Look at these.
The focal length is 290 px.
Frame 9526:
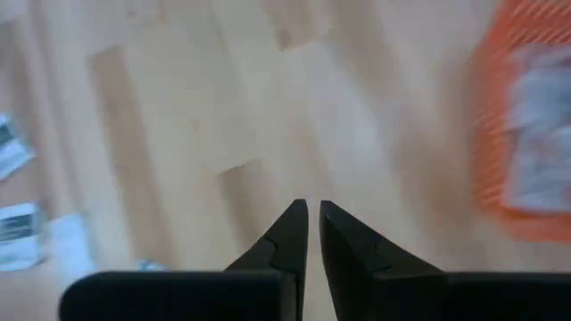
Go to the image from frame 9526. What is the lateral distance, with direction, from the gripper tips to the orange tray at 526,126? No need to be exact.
15cm right
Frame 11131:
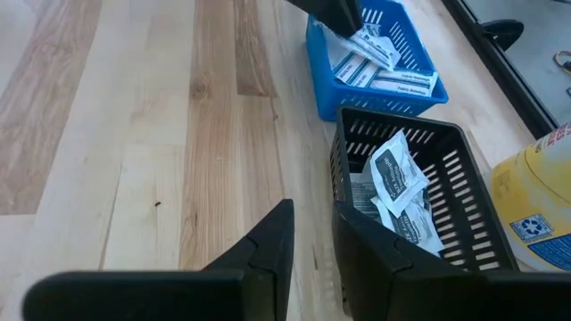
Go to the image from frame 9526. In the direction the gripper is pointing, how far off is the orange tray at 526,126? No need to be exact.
9cm
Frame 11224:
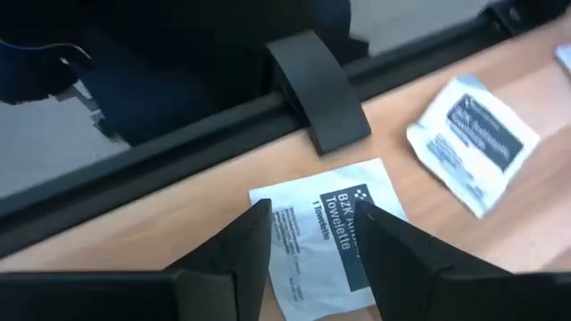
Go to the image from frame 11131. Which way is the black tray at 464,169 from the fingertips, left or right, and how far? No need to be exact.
13cm right
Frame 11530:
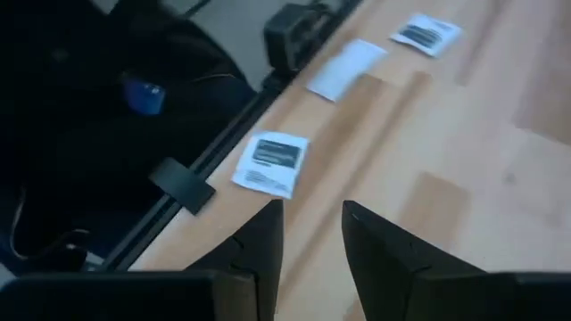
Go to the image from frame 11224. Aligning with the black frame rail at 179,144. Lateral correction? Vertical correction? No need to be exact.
5cm left; 2cm up
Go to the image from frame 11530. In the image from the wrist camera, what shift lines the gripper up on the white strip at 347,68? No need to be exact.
5cm right; 4cm up
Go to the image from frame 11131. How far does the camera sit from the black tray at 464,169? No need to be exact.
22cm
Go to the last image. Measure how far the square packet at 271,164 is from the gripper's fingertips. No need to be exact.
13cm
